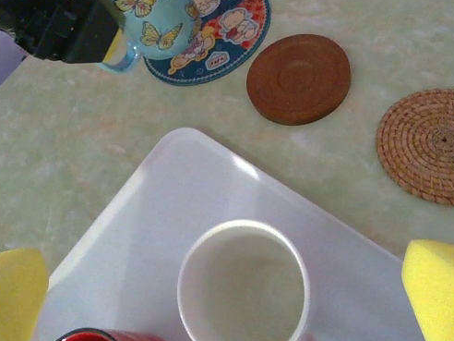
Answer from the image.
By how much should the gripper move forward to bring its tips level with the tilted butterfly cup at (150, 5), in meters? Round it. Approximately 0.27 meters.
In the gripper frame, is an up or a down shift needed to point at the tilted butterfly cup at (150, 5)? Move up.
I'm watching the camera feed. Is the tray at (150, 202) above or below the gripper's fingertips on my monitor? The tray at (150, 202) appears above the gripper's fingertips in the photo.
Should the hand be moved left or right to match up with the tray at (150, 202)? It's left for the tray at (150, 202).
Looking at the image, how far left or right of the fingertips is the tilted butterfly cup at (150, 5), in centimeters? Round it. Looks like 6 centimeters left.
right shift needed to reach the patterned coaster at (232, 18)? Yes.
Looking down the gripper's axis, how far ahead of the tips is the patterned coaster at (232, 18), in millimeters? Approx. 412 millimeters.
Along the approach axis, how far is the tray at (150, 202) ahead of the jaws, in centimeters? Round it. 24 centimeters in the pointing direction.
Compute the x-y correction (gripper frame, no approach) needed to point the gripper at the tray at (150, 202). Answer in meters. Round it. Go 0.07 meters left and 0.16 meters down.
